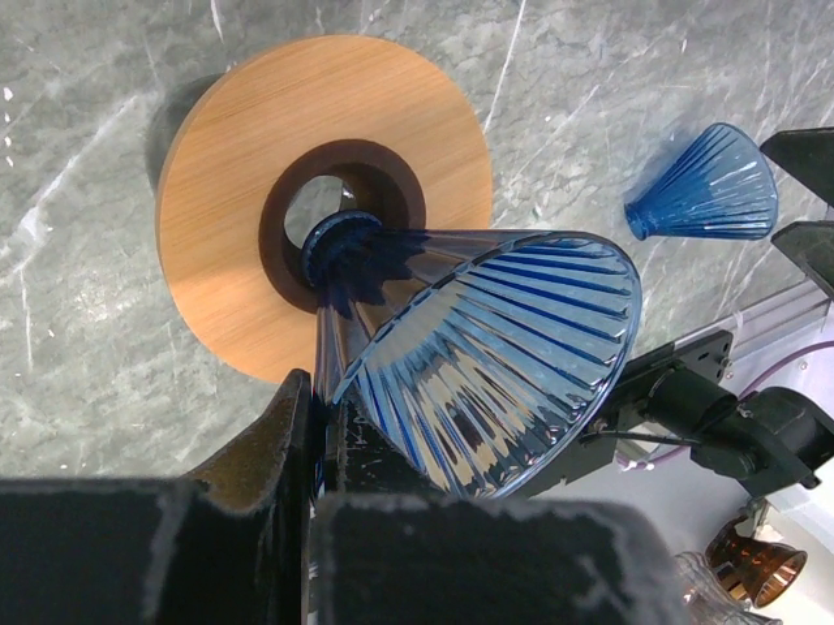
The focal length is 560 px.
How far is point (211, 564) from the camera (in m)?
0.042
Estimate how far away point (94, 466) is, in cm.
34.6
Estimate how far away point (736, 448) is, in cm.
46.8
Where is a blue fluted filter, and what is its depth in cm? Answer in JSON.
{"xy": [710, 201], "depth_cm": 42.1}
